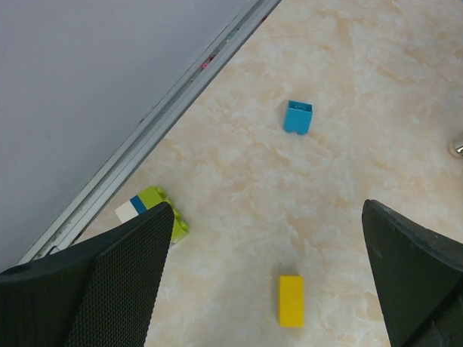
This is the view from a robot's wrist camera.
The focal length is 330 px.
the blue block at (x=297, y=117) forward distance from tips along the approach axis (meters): 0.221
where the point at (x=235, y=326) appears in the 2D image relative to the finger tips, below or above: below
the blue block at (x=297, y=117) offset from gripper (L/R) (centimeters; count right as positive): 3.6
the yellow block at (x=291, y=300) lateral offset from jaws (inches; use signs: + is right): 1.0
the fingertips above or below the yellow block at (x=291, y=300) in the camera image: above
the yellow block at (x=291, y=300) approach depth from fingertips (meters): 0.030
